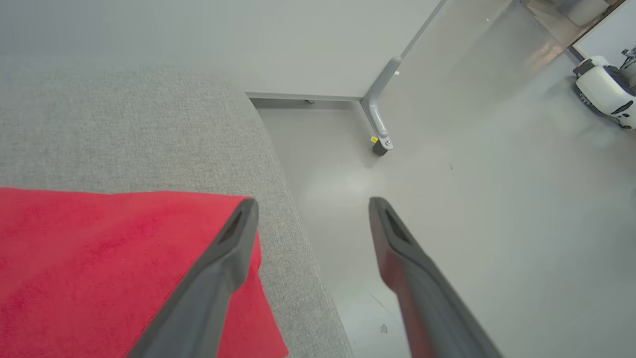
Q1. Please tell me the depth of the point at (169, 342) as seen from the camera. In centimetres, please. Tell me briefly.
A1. Relative to the camera, the point at (169, 342) sits at a depth of 5.5 centimetres.

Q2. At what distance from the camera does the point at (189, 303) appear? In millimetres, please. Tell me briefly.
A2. The estimated depth of the point at (189, 303) from the camera is 64 millimetres.

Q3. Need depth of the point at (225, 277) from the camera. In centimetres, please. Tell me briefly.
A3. From where the picture was taken, the point at (225, 277) is about 7.5 centimetres away.

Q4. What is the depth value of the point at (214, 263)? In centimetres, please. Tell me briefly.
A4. From the lens, the point at (214, 263) is about 7.5 centimetres away.

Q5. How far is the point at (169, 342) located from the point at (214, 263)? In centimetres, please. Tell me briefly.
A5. Between the point at (169, 342) and the point at (214, 263), the distance is 2.2 centimetres.

